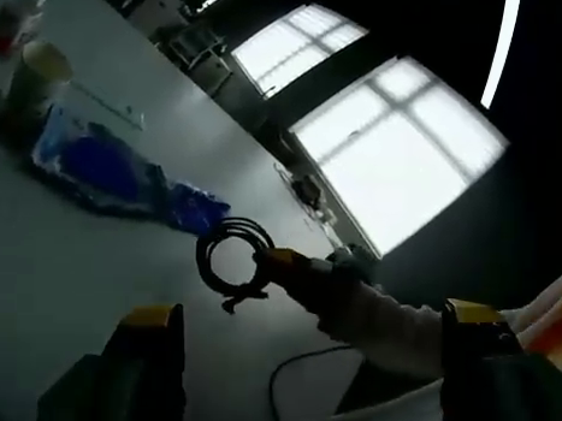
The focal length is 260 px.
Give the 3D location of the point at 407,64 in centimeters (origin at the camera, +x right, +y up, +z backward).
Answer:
(149.8, 178.4, -245.2)

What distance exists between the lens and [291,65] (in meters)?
3.110

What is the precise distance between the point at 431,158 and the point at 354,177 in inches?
31.12

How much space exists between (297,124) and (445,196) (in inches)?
69.34

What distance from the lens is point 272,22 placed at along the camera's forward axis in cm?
364.9

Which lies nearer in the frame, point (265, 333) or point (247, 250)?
point (265, 333)

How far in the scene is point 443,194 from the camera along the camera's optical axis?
194.2 cm

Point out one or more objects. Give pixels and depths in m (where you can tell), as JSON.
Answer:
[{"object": "coiled black cable", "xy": [231, 260]}, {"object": "blue plastic packet", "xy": [101, 167], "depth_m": 0.250}, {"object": "pale cup", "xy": [37, 75]}, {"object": "bright windows", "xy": [396, 149]}, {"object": "loose dark cord", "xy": [271, 387]}, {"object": "tabletop", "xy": [29, 270]}]

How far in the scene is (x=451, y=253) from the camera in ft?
5.793

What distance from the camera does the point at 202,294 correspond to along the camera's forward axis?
0.311 m

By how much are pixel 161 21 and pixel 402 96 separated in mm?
2940

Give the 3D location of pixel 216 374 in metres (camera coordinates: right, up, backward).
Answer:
(-0.076, -0.179, -0.231)

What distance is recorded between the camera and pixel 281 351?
0.357m

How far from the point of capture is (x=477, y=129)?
1.898 metres

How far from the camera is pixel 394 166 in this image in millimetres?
2234

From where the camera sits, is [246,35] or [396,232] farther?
[246,35]

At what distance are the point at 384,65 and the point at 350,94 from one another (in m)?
0.612

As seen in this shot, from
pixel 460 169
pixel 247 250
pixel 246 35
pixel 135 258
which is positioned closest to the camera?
pixel 135 258
